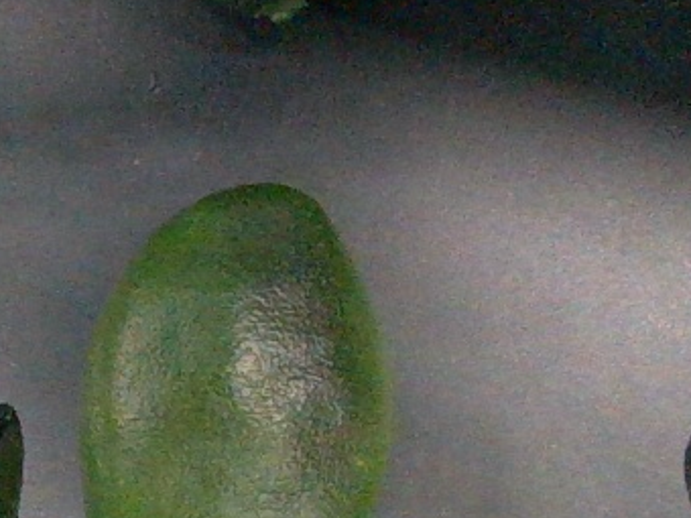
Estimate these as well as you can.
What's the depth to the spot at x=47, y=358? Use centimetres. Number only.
18.4

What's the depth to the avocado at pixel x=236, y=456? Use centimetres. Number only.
12.6

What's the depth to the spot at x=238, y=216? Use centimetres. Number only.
13.8

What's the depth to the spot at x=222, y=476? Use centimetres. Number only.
12.6

